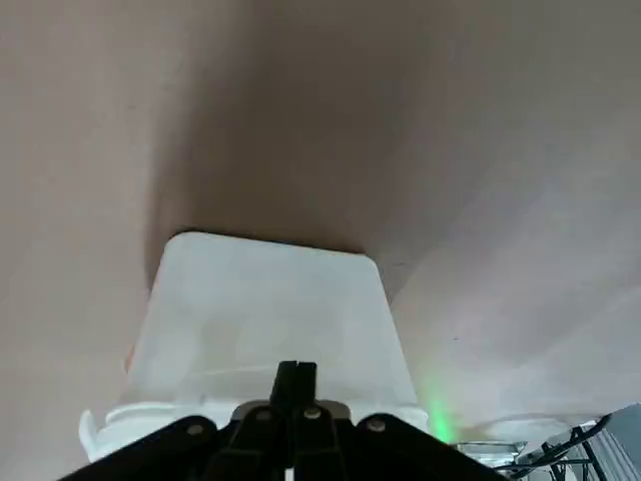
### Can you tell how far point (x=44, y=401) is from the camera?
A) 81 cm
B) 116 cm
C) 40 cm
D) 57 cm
C)

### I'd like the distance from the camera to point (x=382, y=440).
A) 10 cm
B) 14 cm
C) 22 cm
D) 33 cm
A)

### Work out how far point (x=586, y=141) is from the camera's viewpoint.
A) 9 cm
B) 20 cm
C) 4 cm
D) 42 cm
B)

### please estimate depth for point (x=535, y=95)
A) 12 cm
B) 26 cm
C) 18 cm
C)

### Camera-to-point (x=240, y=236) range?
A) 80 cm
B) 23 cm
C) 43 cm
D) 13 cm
B)

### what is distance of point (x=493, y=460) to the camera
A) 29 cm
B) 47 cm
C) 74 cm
C)

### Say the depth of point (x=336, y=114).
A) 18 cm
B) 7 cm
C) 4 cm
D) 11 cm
A)

